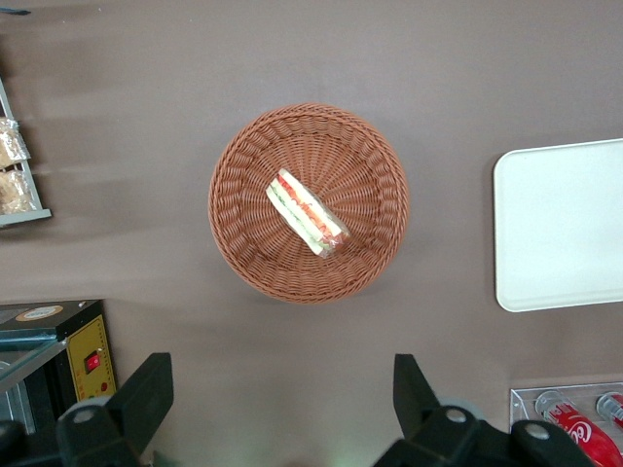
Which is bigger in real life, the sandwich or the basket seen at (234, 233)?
The basket.
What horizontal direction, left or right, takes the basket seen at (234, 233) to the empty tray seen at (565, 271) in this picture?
Right.
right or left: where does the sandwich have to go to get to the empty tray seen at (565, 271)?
Right.
